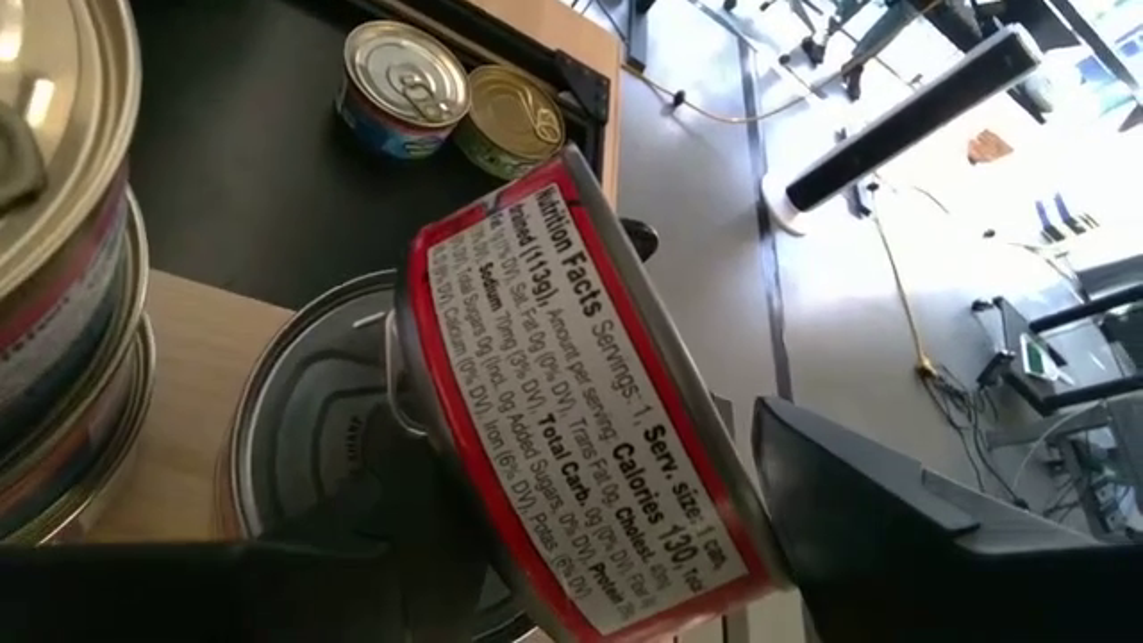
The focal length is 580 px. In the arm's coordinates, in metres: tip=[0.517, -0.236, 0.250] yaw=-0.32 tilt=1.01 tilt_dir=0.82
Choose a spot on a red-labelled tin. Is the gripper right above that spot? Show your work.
Red-labelled tin: pixel (572, 411)
Spot straight below the gripper: (332, 563)
Offset right in the picture ~ -0.027 m (measured parallel to the ground, though from here the point appears right of the landing spot)
Offset up in the picture ~ -0.010 m (measured parallel to the ground, though from here the point appears above the landing spot)
Picture right, in the arm's axes = (cos(yaw), sin(yaw)) = (cos(-0.32), sin(-0.32)) = (0.949, -0.315)
Picture up, in the arm's axes = (-sin(yaw), cos(yaw)) = (0.315, 0.949)
Move = offset right * picture right + offset up * picture up = -0.027 * (0.949, -0.315) + (-0.010) * (0.315, 0.949) = (-0.029, -0.001) m
Goal = tip + move = (0.517, -0.236) + (-0.029, -0.001) = (0.488, -0.237) m
Distance to move = sqrt((-0.029)**2 + (-0.001)**2) = 0.029 m
Lined up (within 0.02 m)? 0.029 >= 0.02, so no
